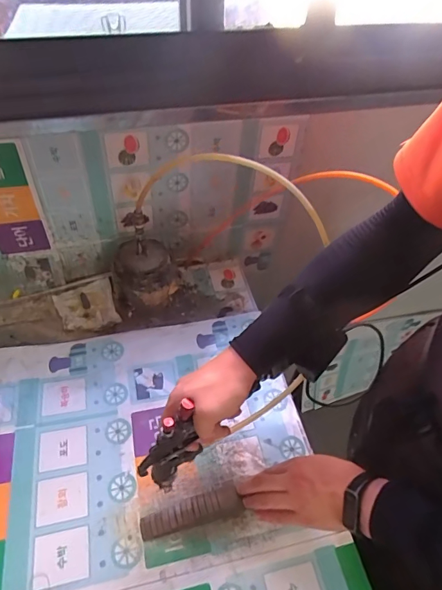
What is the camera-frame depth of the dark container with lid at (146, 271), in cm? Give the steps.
Edge pixels: (144, 238), (144, 312)
Actual size parallel to the image plane ≈ 13.3 cm
Size in the image = 312 − 238 = 74 px
Focal length ≈ 410 px
Distance = focal length × actual size / size in the image = 410 × 13.3 / 74 = 73.7 cm
